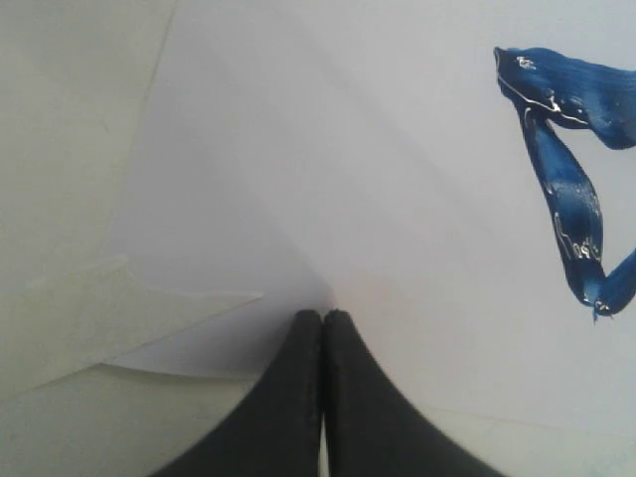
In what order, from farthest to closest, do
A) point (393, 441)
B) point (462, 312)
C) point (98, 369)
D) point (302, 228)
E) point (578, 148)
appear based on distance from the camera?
point (578, 148)
point (462, 312)
point (302, 228)
point (98, 369)
point (393, 441)

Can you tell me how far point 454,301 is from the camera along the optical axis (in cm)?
15.5

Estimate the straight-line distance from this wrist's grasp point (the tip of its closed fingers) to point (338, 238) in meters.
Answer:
0.032

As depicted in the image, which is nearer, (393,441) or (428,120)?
(393,441)

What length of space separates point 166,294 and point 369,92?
8.0 cm

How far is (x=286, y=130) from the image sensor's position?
5.22 inches

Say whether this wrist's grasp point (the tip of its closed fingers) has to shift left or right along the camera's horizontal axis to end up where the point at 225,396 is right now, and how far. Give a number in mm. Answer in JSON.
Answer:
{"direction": "left", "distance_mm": 25}

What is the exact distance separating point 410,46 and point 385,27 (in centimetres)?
1.0

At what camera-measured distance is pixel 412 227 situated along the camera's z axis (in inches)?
5.86

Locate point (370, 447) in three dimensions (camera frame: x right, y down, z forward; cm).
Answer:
(0.7, 3.1, 6.5)

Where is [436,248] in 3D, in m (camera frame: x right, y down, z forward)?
(0.037, 0.010, 0.152)

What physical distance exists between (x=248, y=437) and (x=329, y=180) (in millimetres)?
82

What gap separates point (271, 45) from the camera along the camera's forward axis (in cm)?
13.1

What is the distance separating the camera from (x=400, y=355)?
0.478 feet

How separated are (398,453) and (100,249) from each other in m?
0.081

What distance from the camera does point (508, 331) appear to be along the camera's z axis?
0.164 m

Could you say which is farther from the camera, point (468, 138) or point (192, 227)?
point (468, 138)

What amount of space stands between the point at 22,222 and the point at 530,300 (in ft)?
0.498

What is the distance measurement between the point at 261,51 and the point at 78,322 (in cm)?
8.0

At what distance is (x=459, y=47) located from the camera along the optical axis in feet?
0.519

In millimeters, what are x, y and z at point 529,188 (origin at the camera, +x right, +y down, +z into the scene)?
(73, -10, 170)

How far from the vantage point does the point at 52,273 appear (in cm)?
10.8

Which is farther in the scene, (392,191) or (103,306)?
(392,191)

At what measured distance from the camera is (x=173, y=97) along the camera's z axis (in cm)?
12.0

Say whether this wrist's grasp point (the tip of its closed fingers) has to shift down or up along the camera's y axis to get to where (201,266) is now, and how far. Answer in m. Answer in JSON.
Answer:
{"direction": "up", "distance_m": 0.019}

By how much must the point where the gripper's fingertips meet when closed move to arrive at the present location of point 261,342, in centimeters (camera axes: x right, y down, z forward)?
(-1.6, 0.1, 0.9)

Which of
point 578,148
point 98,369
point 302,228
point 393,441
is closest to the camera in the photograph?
point 393,441
